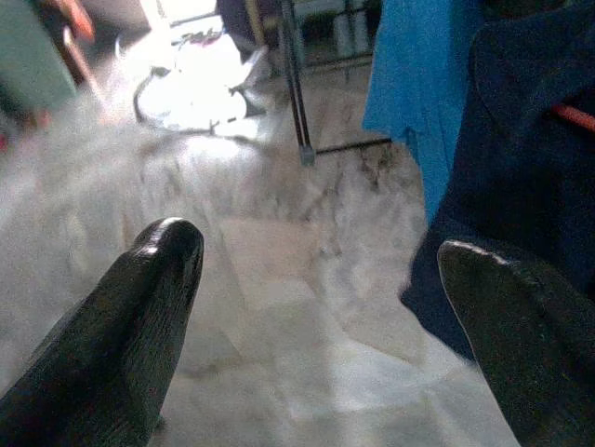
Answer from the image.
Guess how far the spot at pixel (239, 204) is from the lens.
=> 117.5 cm.
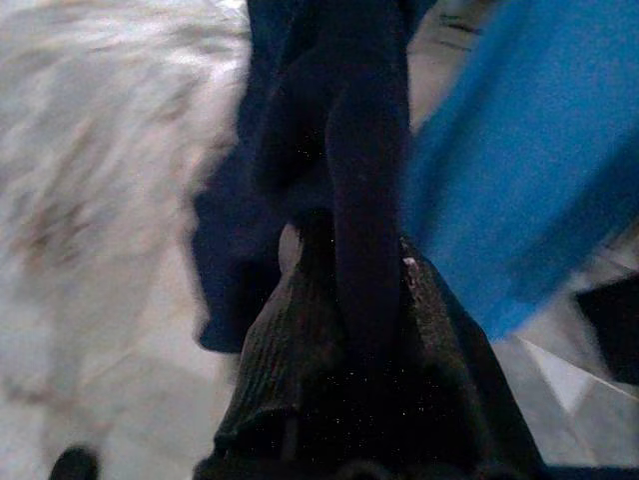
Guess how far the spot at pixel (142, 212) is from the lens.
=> 83.7 cm.
